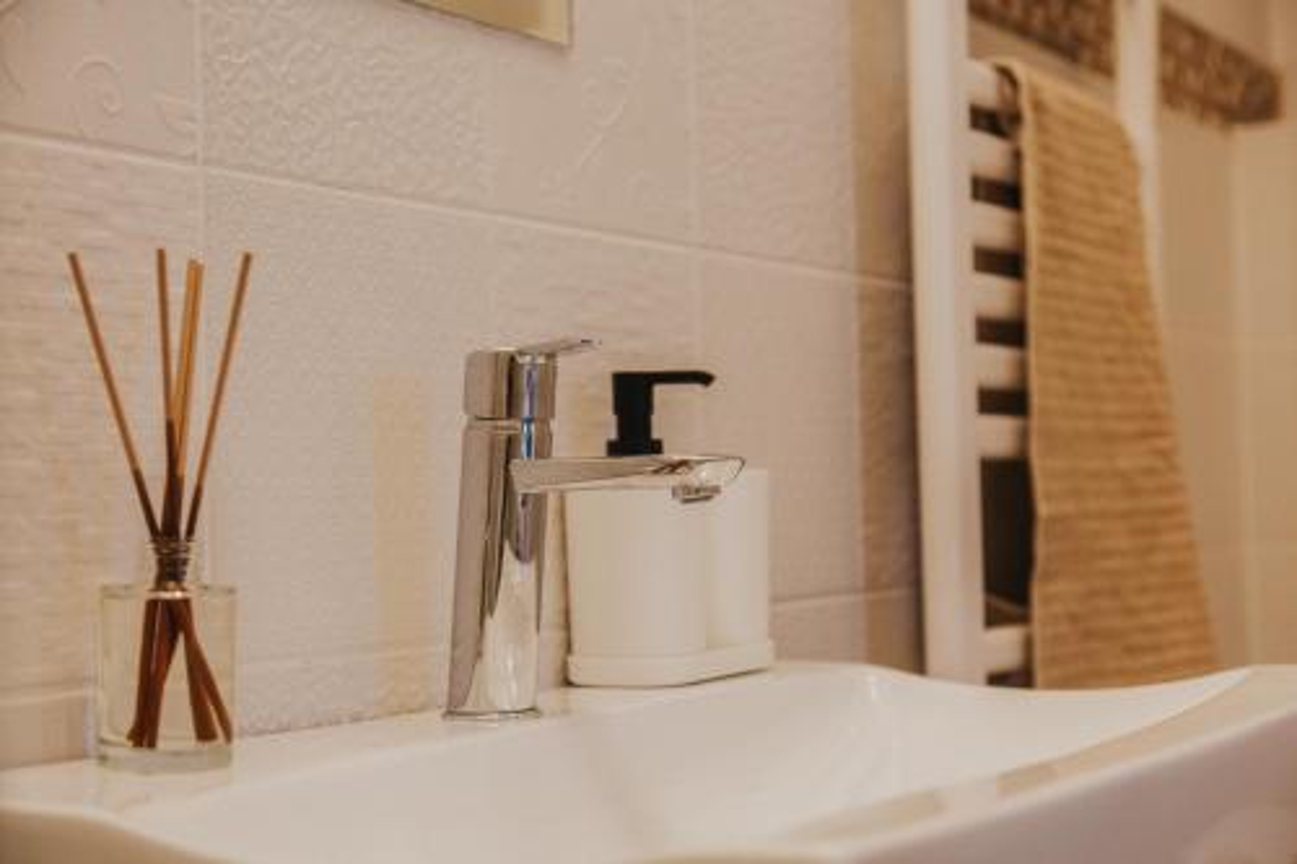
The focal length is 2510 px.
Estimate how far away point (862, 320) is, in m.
1.543
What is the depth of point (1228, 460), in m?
2.145
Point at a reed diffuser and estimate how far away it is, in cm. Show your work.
Location: (172, 566)
Edge pixels: (162, 250), (162, 769)
Size in pixels = 769 − 250 = 519 px
Physical size ≈ 21.2 cm
Depth = focal length × physical size ÷ size in pixels = 2510 × 21.2 ÷ 519 = 102.5 cm
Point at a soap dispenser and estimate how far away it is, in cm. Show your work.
Location: (665, 566)
Edge pixels: (647, 372), (675, 683)
Size in pixels = √((675 − 647)² + (683 − 372)²) = 312 px
Physical size ≈ 15.8 cm
Depth = focal length × physical size ÷ size in pixels = 2510 × 15.8 ÷ 312 = 127.1 cm
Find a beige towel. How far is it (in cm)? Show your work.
Location: (1101, 411)
Edge pixels: (1064, 84), (1127, 681)
Size in pixels = √((1127 − 1064)² + (681 − 84)²) = 600 px
Physical size ≈ 38.8 cm
Depth = focal length × physical size ÷ size in pixels = 2510 × 38.8 ÷ 600 = 162.3 cm
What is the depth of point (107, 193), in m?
1.082
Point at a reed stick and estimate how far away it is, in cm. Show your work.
Location: (177, 421)
Edge pixels: (156, 743), (162, 250)
Size in pixels = √((162 − 156)² + (743 − 250)²) = 493 px
Physical size ≈ 20.1 cm
Depth = focal length × physical size ÷ size in pixels = 2510 × 20.1 ÷ 493 = 102.3 cm
